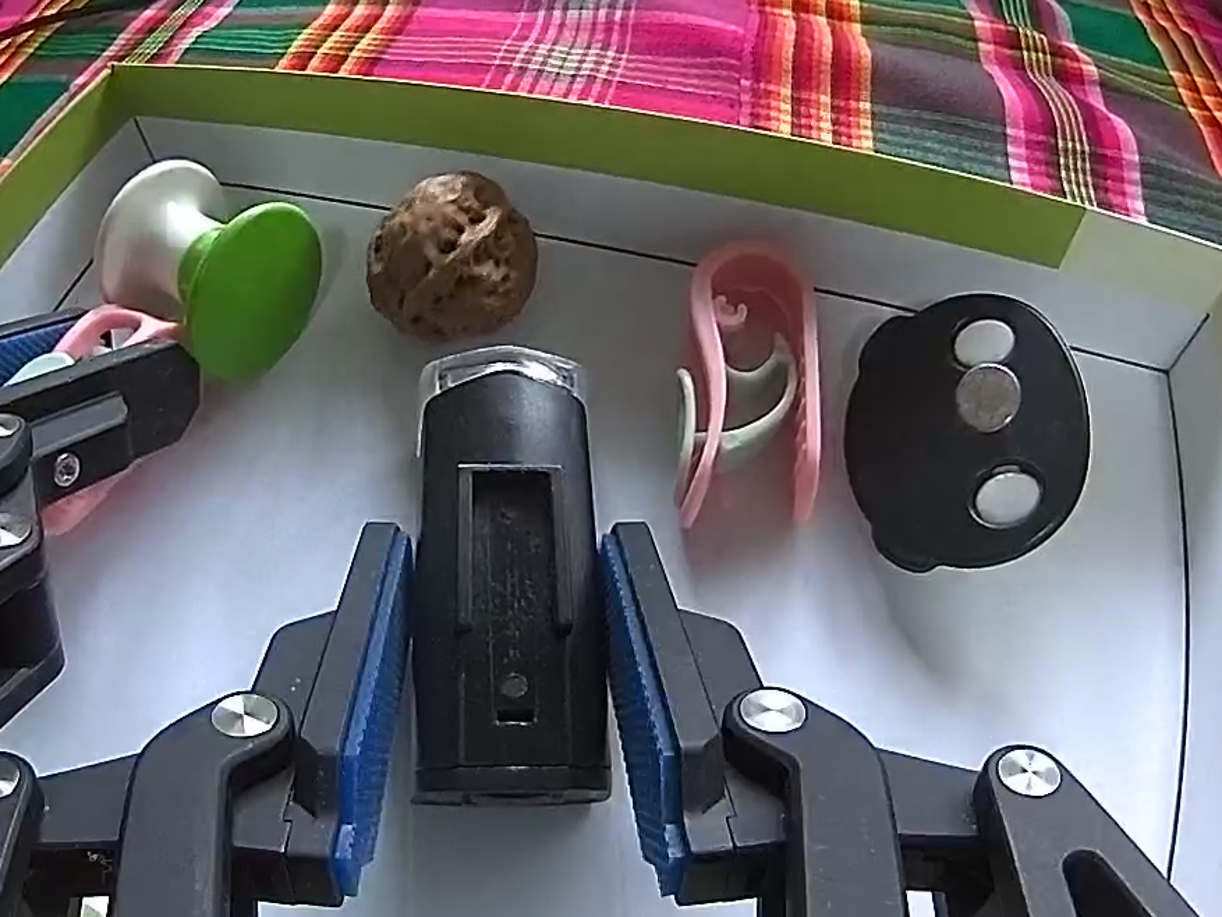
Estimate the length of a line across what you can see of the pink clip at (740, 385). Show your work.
Physical span ~ 2.2 cm
Endpoints: (680, 385), (820, 385)
Apparent span = 820 - 680 = 140 px
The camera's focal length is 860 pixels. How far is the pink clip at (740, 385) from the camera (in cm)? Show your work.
Distance from the camera = focal length * physical span / apparent span = 860 * 2.2 / 140 = 13.5 cm
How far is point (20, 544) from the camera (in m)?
0.079
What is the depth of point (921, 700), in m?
0.110
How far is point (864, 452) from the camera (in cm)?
12.7
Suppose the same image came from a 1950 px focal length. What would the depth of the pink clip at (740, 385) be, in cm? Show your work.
Distance from the camera = focal length * physical span / apparent span = 1950 * 2.2 / 140 = 30.6 cm
